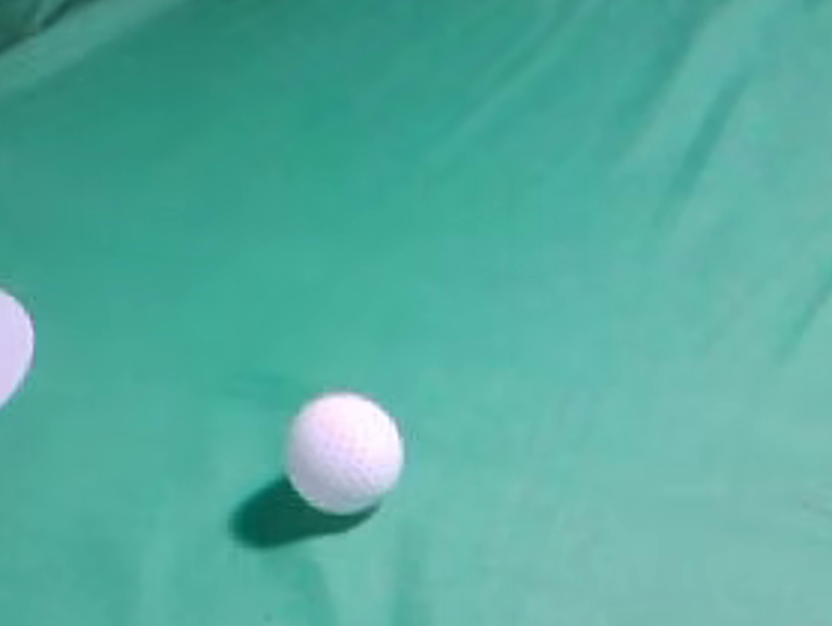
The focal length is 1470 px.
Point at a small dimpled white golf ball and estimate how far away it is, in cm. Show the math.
Location: (342, 438)
Edge pixels: (345, 393), (345, 513)
Span in pixels = 513 - 393 = 120 px
True span ≈ 4.1 cm
Depth = focal length * true span / span in pixels = 1470 * 4.1 / 120 = 50.2 cm
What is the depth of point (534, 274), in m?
0.60
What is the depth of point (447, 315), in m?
0.60
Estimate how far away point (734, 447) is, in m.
0.48
